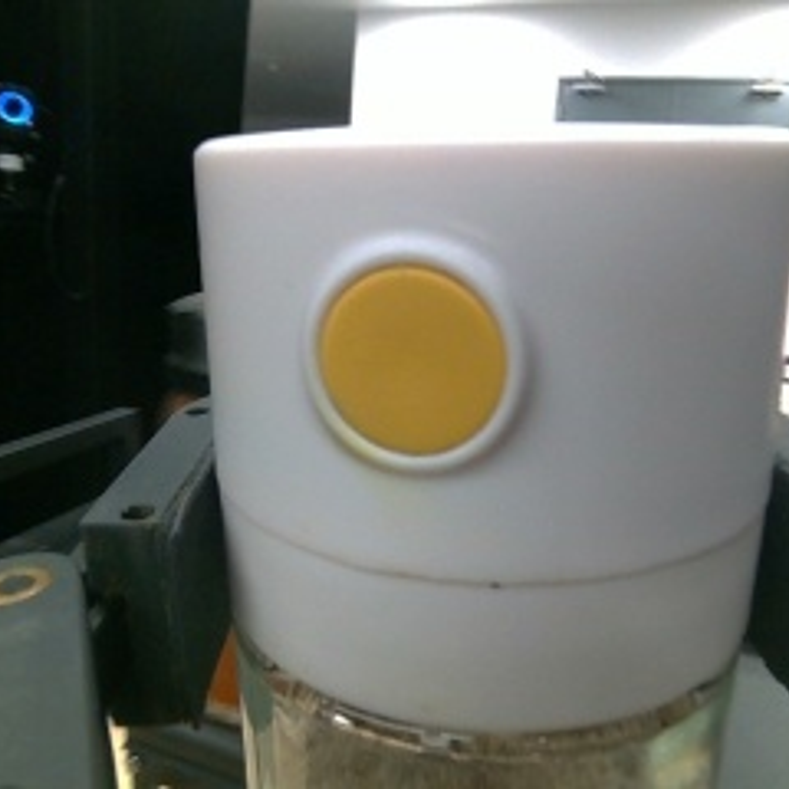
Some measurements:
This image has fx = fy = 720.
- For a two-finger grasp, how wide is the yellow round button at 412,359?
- 0.016 metres
